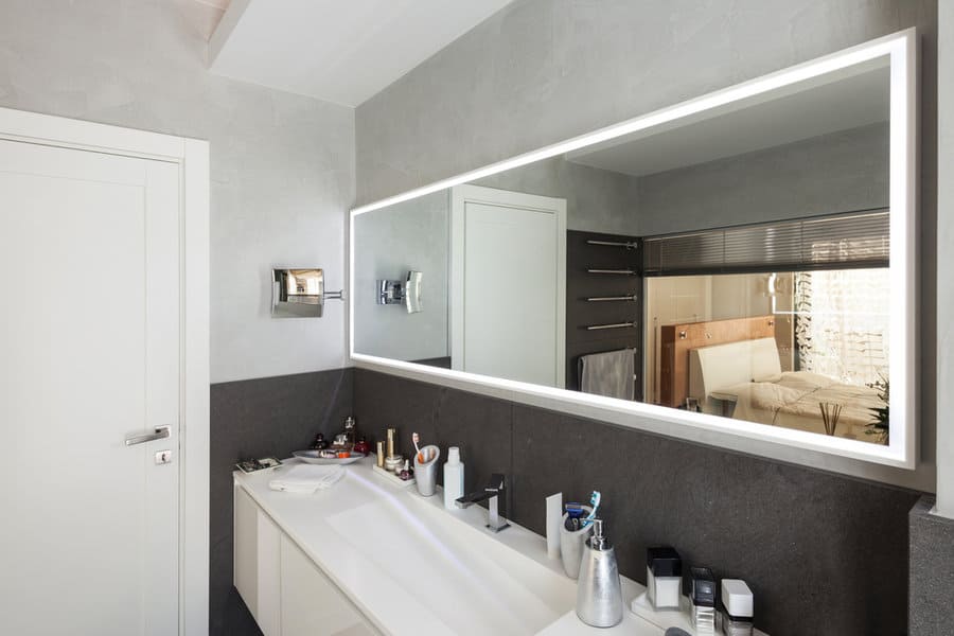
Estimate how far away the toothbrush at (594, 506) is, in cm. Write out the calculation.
Edge pixels: (598, 490), (587, 526)
True size across the line of sight ≈ 8.2 cm
Size in the image = √((598 - 587)² + (526 - 490)²) = 38 px
Focal length ≈ 510 px
Depth = focal length · true size / size in the image = 510 · 8.2 / 38 = 110.1 cm
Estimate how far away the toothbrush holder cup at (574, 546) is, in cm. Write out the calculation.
Edge pixels: (585, 505), (567, 576)
True size across the line of sight ≈ 16.5 cm
Size in the image = √((585 - 567)² + (576 - 505)²) = 73 px
Depth = focal length · true size / size in the image = 510 · 16.5 / 73 = 115.3 cm
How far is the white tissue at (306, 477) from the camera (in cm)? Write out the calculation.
Edge pixels: (271, 479), (341, 478)
True size across the line of sight ≈ 24.9 cm
Size in the image = √((341 - 271)² + (479 - 478)²) = 70 px
Depth = focal length · true size / size in the image = 510 · 24.9 / 70 = 181.4 cm
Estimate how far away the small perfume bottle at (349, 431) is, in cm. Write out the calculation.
Edge pixels: (348, 416), (351, 447)
True size across the line of sight ≈ 13.3 cm
Size in the image = √((351 - 348)² + (447 - 416)²) = 31 px
Depth = focal length · true size / size in the image = 510 · 13.3 / 31 = 218.8 cm
